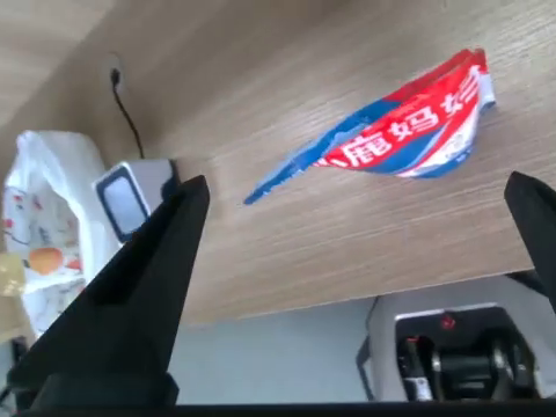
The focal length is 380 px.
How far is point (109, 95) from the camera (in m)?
0.566
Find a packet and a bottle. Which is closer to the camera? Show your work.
Packet: at (408, 126), depth ≈ 23.2 cm
Bottle: at (14, 276), depth ≈ 51.3 cm
Comparison: 23.2 < 51.3
Closer to the camera: packet
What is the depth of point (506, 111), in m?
0.303
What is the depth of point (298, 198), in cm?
40.8
